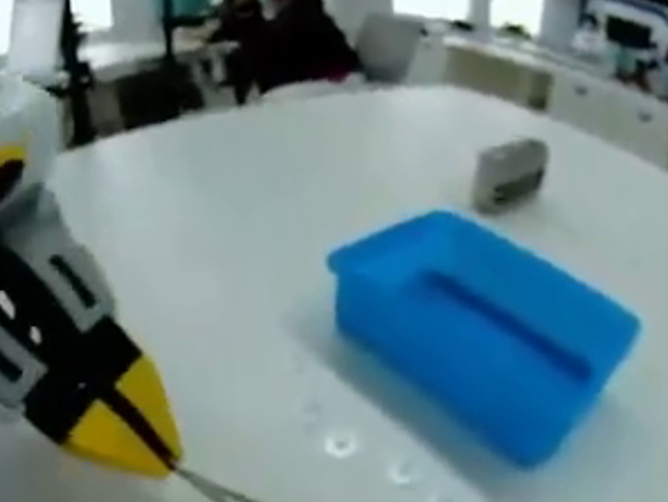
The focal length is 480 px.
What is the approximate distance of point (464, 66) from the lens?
3.052 m

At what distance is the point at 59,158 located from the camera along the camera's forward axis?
0.632 metres

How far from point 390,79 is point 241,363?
76.27 inches

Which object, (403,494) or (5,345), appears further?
(403,494)

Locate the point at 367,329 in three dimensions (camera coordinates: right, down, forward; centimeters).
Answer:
(2.0, 4.7, 28.3)

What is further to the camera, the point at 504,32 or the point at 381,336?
the point at 504,32

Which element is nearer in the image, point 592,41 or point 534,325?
point 534,325

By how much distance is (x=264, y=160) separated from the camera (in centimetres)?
58.7

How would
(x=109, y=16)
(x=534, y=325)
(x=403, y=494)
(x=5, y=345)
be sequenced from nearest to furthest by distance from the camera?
(x=5, y=345), (x=403, y=494), (x=534, y=325), (x=109, y=16)

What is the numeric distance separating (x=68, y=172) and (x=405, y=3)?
449.4 centimetres

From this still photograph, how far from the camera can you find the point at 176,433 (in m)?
0.181

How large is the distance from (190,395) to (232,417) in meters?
0.032

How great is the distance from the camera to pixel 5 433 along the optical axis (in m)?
0.214

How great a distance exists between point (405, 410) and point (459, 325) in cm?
9.0

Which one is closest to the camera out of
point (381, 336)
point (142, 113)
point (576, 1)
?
point (381, 336)

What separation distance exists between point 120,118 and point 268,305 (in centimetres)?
247.4

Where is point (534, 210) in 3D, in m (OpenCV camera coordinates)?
(0.228, -0.055, 0.513)

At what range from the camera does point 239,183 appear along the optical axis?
520 mm

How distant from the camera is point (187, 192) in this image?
497 millimetres

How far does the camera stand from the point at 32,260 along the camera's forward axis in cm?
15.9

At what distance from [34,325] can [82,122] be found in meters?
0.769

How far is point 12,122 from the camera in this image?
0.120 m

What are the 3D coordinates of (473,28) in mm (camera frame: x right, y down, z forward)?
(1475, -2473, 4585)
